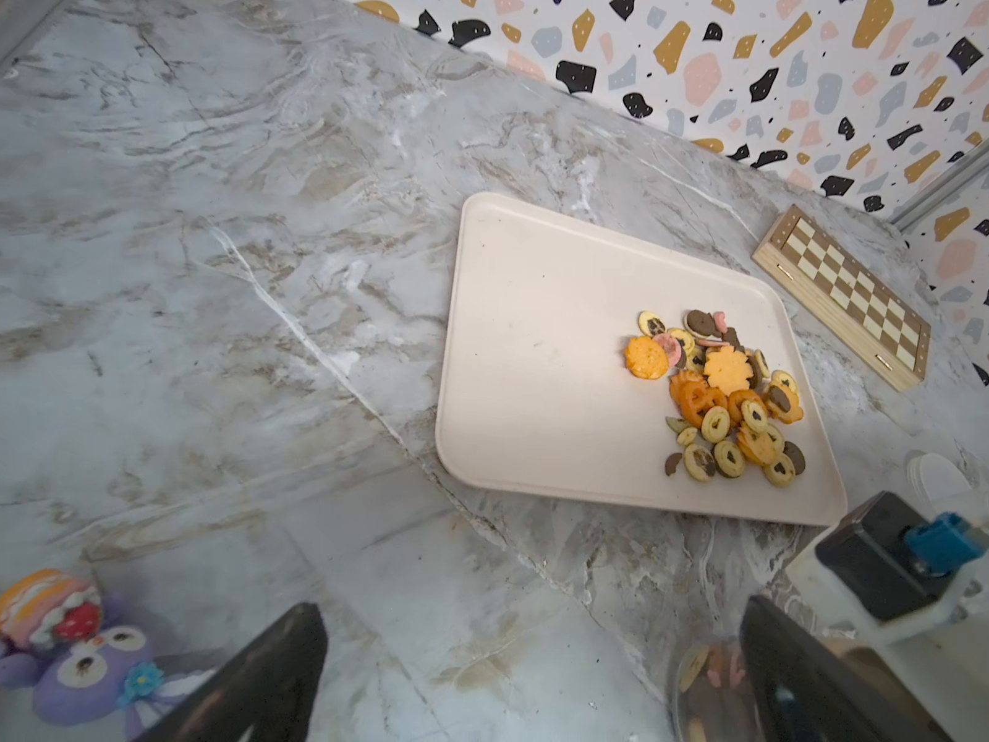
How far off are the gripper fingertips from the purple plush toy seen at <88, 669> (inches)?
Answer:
approx 8.0 inches
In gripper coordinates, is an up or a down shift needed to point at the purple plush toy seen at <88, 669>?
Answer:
You'd move down.
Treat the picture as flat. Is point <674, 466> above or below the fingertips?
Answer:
In the picture, point <674, 466> is above the fingertips.
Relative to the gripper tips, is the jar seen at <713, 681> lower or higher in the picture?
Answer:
In the picture, the jar seen at <713, 681> appears lower than the gripper tips.
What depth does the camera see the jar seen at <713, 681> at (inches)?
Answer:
9.7 inches, roughly.
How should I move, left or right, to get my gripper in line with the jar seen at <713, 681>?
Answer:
Right for the jar seen at <713, 681>.
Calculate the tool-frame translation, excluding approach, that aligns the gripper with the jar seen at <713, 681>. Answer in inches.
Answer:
It's 4.2 inches right and 6.7 inches down.
